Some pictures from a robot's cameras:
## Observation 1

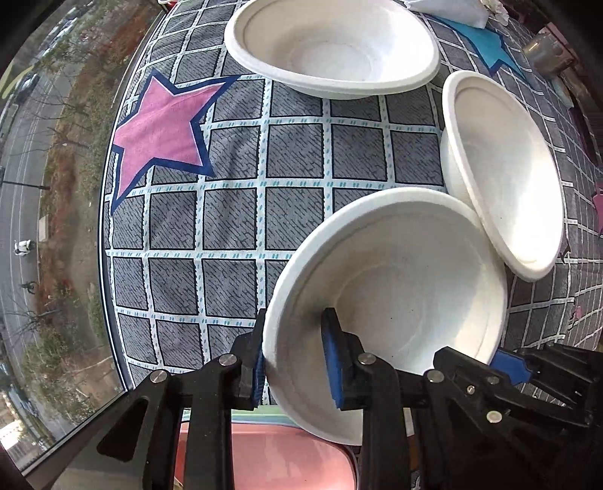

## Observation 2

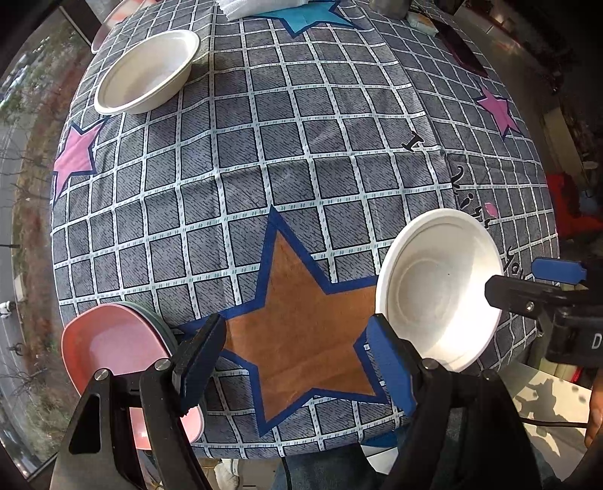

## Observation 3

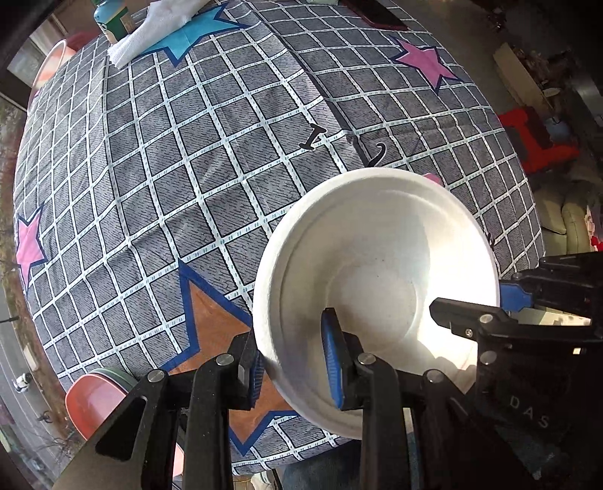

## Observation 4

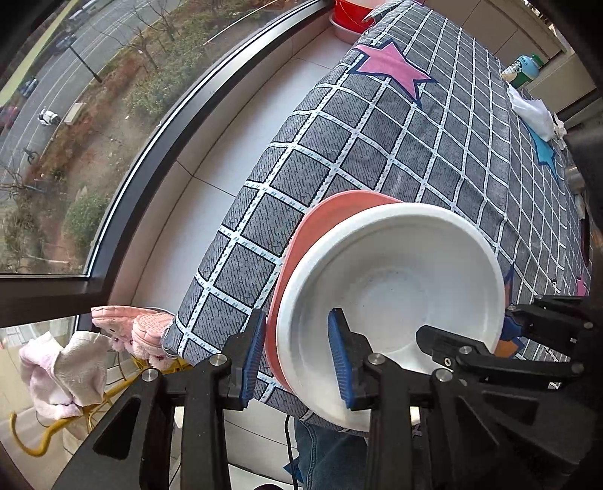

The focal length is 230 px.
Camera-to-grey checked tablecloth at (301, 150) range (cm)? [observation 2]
around 29.4 cm
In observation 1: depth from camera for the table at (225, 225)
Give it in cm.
around 16.0 cm
